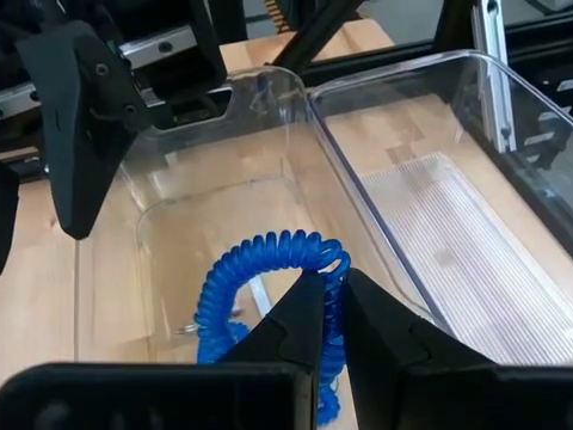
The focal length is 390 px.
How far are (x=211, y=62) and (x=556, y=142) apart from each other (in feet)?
0.84

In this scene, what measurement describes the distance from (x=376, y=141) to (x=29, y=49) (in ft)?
1.00

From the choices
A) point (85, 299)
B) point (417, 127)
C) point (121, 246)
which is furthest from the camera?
point (417, 127)

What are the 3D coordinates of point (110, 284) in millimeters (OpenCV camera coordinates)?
(-140, 56, 309)

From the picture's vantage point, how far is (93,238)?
13.30 inches

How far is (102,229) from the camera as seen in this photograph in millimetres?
342

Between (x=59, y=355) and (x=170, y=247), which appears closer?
(x=59, y=355)

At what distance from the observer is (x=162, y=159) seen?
379mm

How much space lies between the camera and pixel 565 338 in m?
0.26

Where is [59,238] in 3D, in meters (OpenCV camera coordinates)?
(-0.198, 0.020, 0.339)

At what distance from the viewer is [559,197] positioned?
0.33 m

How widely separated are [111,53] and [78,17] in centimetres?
2.3

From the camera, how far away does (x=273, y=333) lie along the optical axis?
0.07 m

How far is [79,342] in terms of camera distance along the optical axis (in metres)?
0.28

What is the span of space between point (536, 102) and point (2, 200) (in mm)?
327

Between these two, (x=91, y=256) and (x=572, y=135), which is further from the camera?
(x=91, y=256)

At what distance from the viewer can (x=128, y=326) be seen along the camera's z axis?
28.8cm
